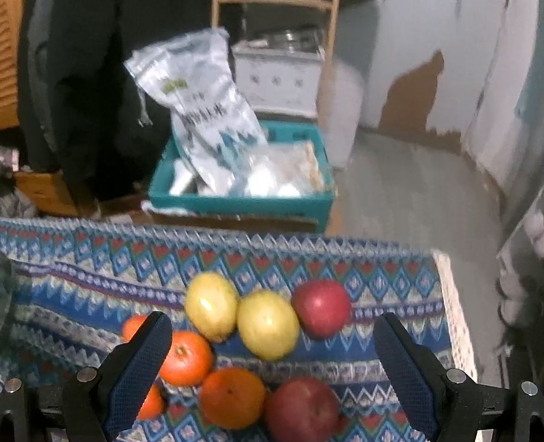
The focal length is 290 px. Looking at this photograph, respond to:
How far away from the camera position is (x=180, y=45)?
1.562ft

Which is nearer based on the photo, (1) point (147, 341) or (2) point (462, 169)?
(1) point (147, 341)

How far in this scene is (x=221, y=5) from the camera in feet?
1.984

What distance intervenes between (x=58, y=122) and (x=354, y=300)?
676 millimetres

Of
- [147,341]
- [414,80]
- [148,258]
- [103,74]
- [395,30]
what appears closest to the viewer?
[147,341]

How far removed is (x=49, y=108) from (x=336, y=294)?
0.696 m

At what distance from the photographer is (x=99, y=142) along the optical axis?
58.9cm

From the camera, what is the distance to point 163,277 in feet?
1.197

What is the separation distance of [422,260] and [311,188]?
0.235 metres

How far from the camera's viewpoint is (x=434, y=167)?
1327 mm

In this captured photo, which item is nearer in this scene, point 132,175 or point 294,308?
point 294,308

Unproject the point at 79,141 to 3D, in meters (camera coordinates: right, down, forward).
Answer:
(-0.442, -0.190, 0.538)

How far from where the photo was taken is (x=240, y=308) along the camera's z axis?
0.296 metres

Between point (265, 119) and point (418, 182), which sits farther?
point (418, 182)

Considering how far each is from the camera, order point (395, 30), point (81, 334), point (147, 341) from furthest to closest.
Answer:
1. point (395, 30)
2. point (81, 334)
3. point (147, 341)

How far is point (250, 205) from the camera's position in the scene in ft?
1.702

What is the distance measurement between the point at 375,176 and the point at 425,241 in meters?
0.391

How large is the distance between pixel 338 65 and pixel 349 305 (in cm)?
88.9

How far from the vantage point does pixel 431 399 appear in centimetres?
6.0

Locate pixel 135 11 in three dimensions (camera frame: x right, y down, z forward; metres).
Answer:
(-0.279, -0.439, 0.427)

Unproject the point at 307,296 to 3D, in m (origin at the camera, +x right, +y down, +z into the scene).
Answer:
(0.038, 0.079, 0.294)

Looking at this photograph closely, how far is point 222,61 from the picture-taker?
1.801 feet

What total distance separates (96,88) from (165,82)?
7.26 inches
